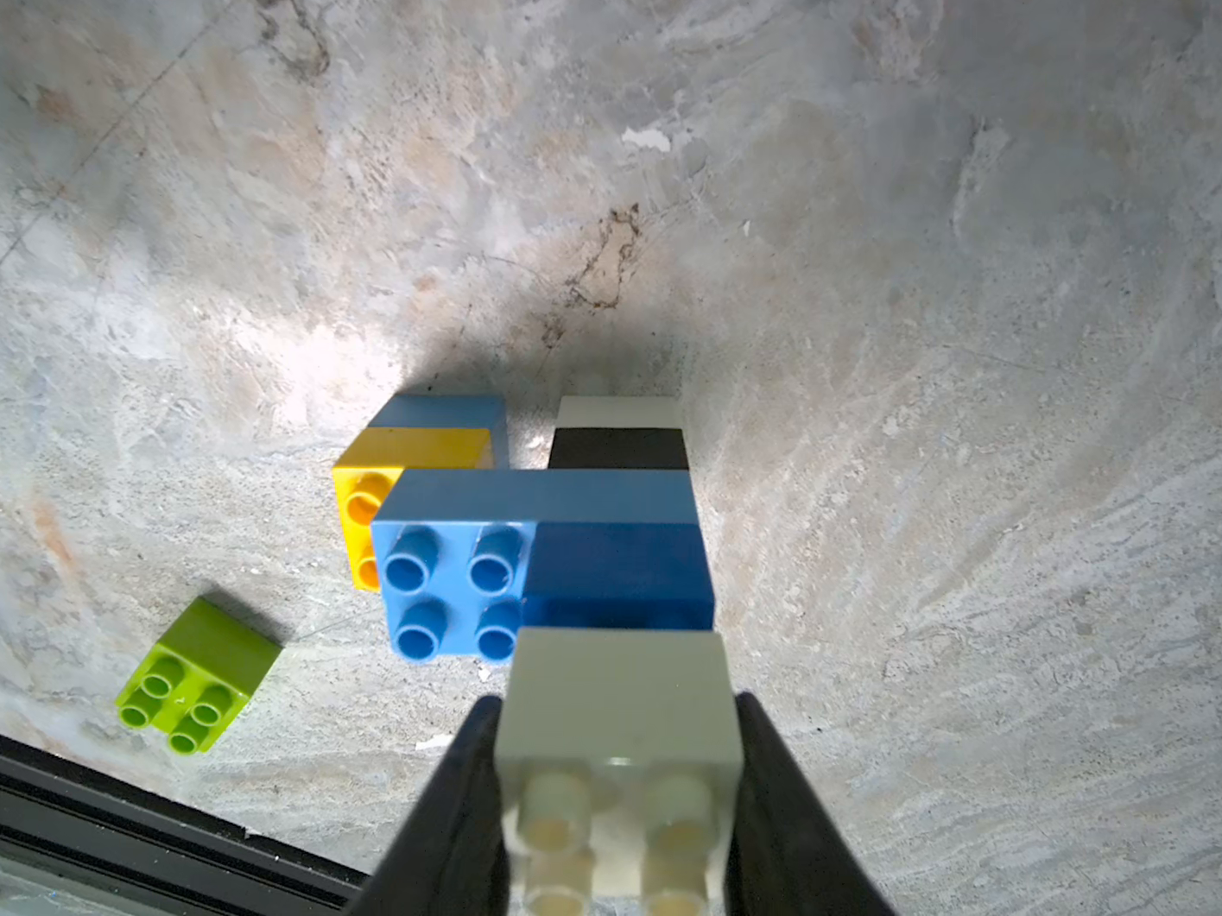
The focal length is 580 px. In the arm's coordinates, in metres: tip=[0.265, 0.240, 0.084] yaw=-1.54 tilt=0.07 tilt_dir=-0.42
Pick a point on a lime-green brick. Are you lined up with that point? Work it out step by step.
Lime-green brick: pixel (197, 679)
Spot straight below the gripper: (610, 723)
Offset right in the image ≈ -0.127 m
Offset up in the image ≈ -0.067 m, ignoring height (the point only appears above the landing spot because of the viewpoint)
Image right, in the arm's axes = (cos(yaw), sin(yaw)) = (cos(-1.54), sin(-1.54)) = (0.031, -1.000)
Image up, in the arm's axes = (-sin(yaw), cos(yaw)) = (1.000, 0.031)
Move = offset right · image right + offset up · image up = -0.127 · (0.031, -1.000) + (-0.067) · (1.000, 0.031) = (-0.071, 0.125) m
Target = tip + move = (0.265, 0.240) + (-0.071, 0.125) = (0.194, 0.365) m
Length of the move = √((-0.071)² + 0.125²) = 0.144 m
Lined up (within 0.02 m)? 0.144 ≥ 0.02, so no
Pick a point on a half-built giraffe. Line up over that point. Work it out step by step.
Half-built giraffe: pixel (533, 543)
Spot straight below the gripper: (610, 723)
Offset right in the image ≈ -0.013 m
Offset up in the image ≈ 0.019 m
Image right, in the arm's axes = (cos(yaw), sin(yaw)) = (cos(-1.54), sin(-1.54)) = (0.031, -1.000)
Image up, in the arm's axes = (-sin(yaw), cos(yaw)) = (1.000, 0.031)
Move = offset right · image right + offset up · image up = -0.013 · (0.031, -1.000) + 0.019 · (1.000, 0.031) = (0.019, 0.014) m
Target = tip + move = (0.265, 0.240) + (0.019, 0.014) = (0.284, 0.254) m
Length of the move = √(0.019² + 0.014²) = 0.024 m
Lined up before moving (within 0.02 m)? 0.024 ≥ 0.02, so no
